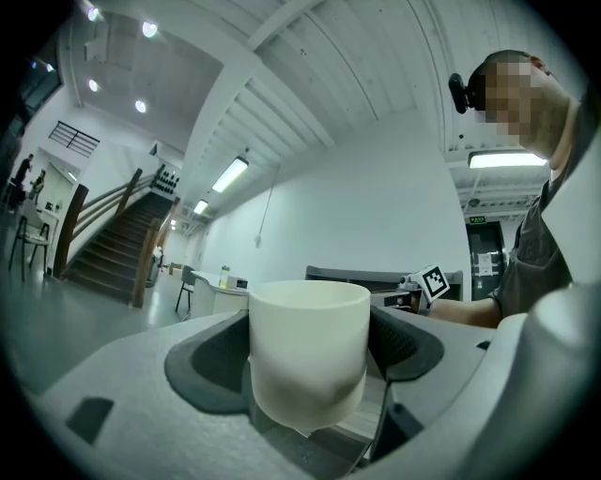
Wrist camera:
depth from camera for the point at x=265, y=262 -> 159 cm.
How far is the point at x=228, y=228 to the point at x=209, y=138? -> 176 cm.
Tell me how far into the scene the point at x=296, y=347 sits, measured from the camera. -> 7 cm.
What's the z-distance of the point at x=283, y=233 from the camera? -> 153 cm.
